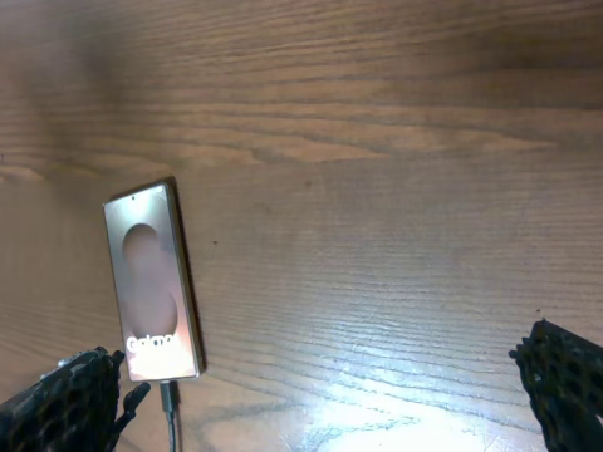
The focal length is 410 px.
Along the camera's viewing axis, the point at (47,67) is 16 inches out.
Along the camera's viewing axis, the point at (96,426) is 4 inches out.
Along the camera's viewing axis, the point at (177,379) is 14 inches out.
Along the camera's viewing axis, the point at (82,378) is 3 inches out.
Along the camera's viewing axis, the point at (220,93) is 13 inches out.
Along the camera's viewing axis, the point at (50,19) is 16 inches out.
